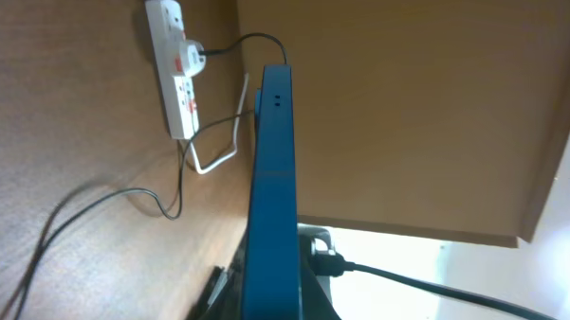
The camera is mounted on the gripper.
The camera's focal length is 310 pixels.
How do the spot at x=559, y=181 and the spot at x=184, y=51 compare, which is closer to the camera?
Pretty sure it's the spot at x=184, y=51.

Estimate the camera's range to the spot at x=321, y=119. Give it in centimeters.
About 84.6cm from the camera.

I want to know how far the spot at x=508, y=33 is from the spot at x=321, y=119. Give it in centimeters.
Just about 46.0cm.

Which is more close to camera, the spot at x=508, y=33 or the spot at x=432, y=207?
That would be the spot at x=508, y=33.

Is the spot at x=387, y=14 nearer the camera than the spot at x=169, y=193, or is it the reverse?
The closer one is the spot at x=169, y=193.

